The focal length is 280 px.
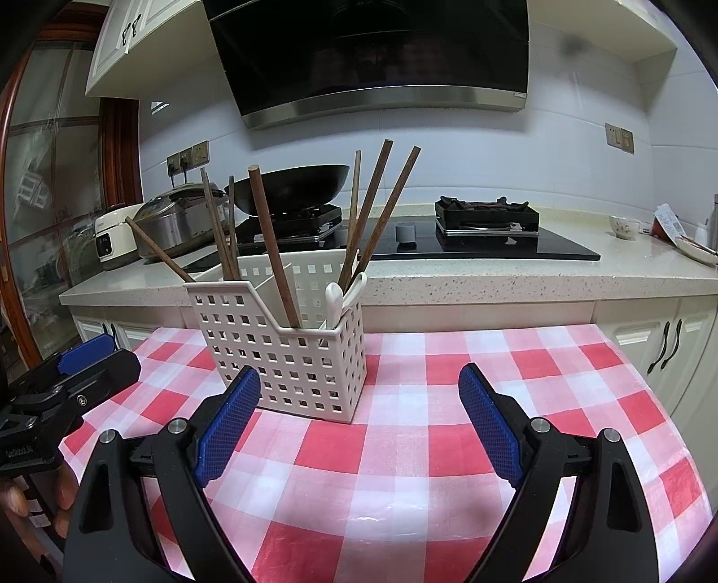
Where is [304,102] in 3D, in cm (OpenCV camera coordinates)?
(-17.0, -59.0, 67.8)

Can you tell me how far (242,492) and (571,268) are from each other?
0.472 metres

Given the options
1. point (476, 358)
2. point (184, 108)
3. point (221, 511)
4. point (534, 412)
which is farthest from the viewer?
point (184, 108)

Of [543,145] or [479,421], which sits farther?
[543,145]

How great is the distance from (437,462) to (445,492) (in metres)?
0.031

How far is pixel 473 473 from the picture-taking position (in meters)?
0.174

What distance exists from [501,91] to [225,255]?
84.5 centimetres

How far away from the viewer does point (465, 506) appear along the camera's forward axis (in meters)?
0.148

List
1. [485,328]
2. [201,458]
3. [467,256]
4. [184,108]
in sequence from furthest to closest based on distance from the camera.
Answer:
[184,108]
[467,256]
[485,328]
[201,458]

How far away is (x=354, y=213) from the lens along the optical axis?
0.814 feet

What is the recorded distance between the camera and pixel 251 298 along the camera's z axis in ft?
0.667

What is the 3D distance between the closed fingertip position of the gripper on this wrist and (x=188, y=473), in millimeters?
91

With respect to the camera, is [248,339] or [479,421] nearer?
[479,421]

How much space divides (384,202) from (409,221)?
0.218 meters

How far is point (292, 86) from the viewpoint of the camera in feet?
2.070

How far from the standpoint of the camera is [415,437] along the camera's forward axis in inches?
8.68

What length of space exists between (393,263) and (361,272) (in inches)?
6.83

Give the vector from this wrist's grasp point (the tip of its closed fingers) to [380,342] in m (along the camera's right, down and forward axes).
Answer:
(0.026, 0.025, 0.242)

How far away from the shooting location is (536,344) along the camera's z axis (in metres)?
0.316

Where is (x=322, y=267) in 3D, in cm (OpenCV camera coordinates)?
(-3.7, -2.9, 26.6)

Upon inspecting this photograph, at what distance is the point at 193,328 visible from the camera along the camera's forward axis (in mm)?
463

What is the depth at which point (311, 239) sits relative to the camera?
564mm

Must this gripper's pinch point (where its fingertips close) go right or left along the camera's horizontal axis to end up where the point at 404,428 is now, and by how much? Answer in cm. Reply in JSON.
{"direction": "right", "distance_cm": 3.9}

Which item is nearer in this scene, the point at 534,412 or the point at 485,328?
the point at 534,412

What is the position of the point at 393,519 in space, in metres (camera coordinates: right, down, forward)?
(0.024, 0.159, 0.148)

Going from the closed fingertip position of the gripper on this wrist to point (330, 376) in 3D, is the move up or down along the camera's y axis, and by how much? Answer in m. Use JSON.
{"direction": "down", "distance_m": 0.029}

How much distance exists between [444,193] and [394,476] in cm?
84.1
